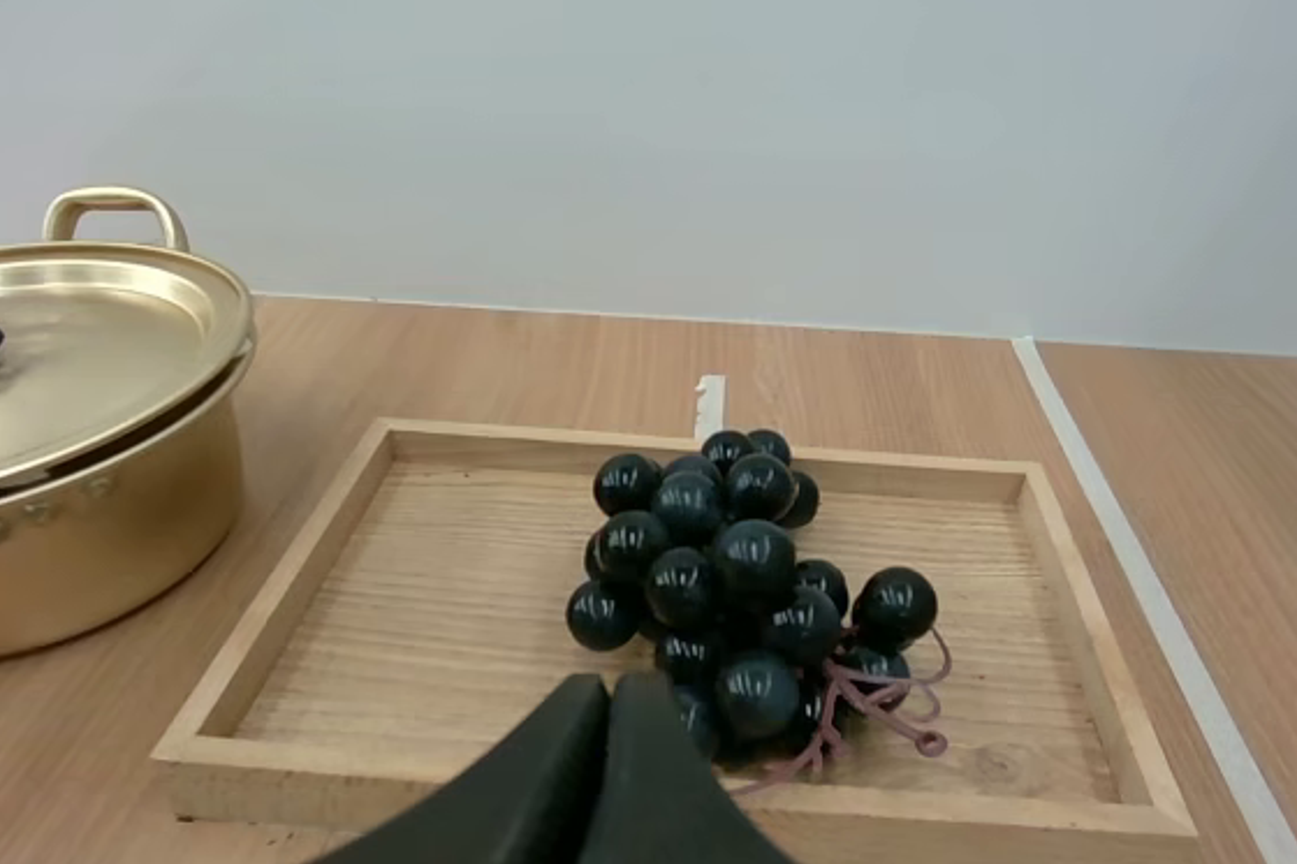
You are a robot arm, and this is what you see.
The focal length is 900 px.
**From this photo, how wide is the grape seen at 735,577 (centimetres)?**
Approximately 2.0 centimetres.

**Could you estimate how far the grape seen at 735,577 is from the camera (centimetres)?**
Approximately 22.6 centimetres.

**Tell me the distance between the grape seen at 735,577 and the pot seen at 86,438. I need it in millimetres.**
Approximately 181 millimetres.

